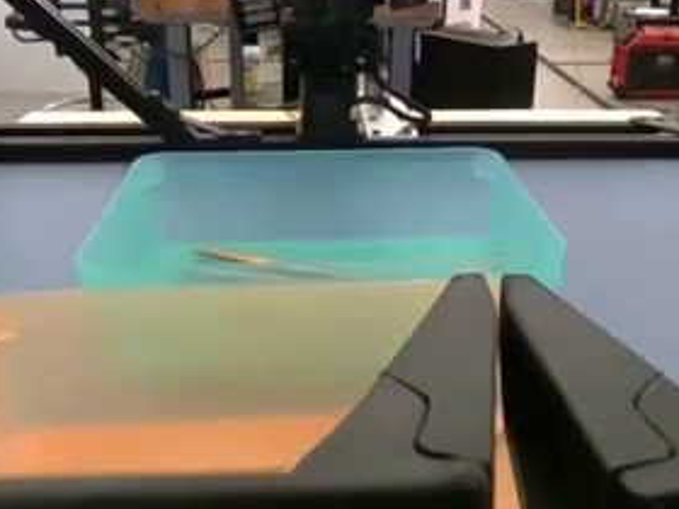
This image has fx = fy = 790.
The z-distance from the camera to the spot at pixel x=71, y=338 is 15 inches.
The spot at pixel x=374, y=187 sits 23 inches from the camera.
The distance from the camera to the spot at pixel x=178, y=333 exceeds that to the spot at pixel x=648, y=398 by 13 inches.
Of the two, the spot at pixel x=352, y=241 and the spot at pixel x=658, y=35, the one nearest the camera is the spot at pixel x=352, y=241.
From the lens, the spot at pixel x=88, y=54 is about 30 inches away.
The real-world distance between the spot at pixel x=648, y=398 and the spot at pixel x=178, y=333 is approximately 13 inches.
